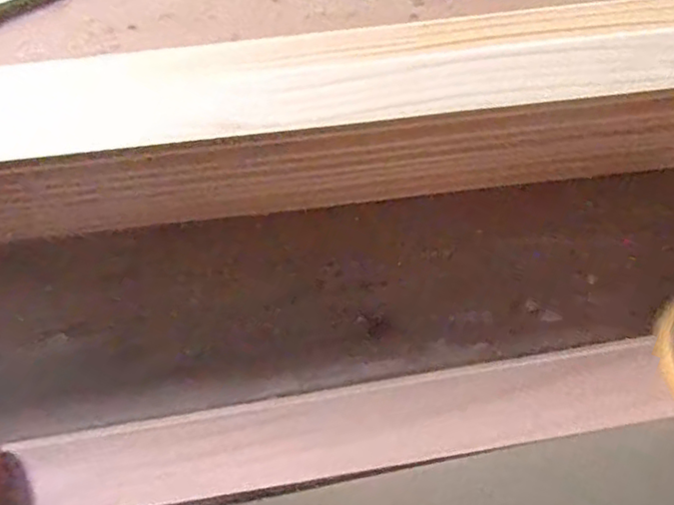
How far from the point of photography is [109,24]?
67.6 cm

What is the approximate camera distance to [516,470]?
137.5cm

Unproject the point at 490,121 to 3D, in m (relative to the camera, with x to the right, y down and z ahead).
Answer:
(0.110, -0.094, 0.455)

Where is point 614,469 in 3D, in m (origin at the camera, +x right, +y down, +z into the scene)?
(0.580, 0.452, 1.347)

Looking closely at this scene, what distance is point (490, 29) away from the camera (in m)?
0.607

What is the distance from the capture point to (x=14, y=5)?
69.3 cm

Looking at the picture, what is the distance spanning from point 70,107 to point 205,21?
0.159m

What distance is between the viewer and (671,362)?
444 mm

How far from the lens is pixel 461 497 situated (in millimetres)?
1375

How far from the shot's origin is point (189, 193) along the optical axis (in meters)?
0.507

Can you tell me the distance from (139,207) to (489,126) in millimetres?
273

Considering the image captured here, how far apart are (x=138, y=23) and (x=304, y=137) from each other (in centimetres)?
32.2

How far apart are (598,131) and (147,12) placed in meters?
0.468

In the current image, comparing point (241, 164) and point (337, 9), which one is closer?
point (241, 164)

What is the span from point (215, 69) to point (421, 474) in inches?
40.92

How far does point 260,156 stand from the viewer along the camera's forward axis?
466mm

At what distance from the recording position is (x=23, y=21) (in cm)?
69.0

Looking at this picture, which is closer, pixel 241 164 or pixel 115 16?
pixel 241 164

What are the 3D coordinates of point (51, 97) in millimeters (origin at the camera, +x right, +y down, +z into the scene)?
(-282, -156, 674)

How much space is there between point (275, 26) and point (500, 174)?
292 millimetres

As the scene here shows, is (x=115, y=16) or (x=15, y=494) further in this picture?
(x=115, y=16)
